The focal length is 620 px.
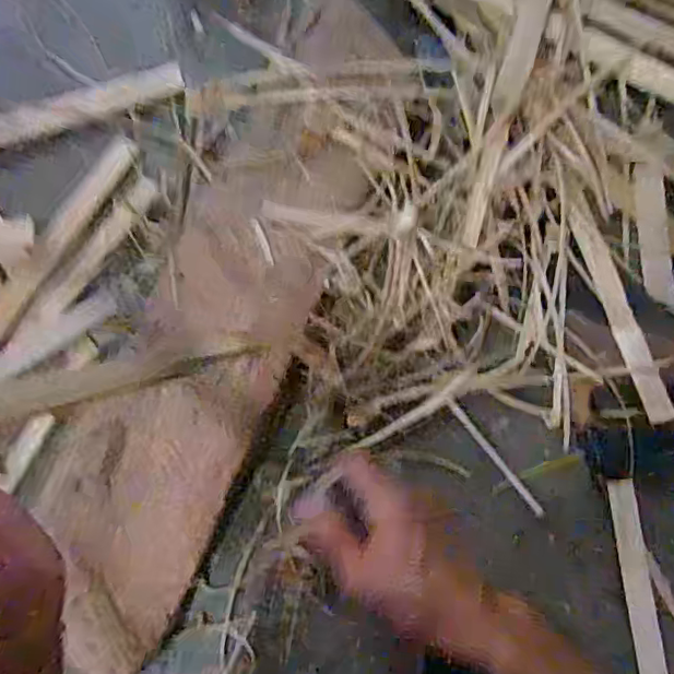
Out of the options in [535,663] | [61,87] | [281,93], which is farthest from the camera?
[61,87]

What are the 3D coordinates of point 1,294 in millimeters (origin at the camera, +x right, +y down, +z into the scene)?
(-272, -35, 538)

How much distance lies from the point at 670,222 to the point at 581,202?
0.256ft

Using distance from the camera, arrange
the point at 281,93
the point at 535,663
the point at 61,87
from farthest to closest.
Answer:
the point at 61,87, the point at 281,93, the point at 535,663

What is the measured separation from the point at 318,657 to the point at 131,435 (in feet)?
0.727

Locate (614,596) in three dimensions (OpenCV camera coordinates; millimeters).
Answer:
(222, 208, 474)

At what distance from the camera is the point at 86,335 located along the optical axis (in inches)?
20.87

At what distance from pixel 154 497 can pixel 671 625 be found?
16.42 inches

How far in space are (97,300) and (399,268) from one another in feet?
0.828

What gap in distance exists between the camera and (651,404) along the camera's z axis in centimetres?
46.5

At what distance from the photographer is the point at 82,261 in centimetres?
53.7

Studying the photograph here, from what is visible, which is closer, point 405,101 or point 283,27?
point 405,101

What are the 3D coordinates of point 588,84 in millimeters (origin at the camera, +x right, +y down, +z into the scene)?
(206, -207, 484)

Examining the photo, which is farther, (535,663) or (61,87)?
(61,87)

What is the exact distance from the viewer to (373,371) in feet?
1.635

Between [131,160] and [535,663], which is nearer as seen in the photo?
[535,663]

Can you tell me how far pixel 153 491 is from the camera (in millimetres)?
478

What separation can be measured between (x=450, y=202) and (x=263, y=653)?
0.378m

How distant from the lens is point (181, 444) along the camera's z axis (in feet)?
1.575

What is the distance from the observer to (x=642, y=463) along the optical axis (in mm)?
476

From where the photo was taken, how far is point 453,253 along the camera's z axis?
1.568 feet

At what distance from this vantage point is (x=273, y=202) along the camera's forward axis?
49.8 centimetres

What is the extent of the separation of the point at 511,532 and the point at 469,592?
0.058 metres
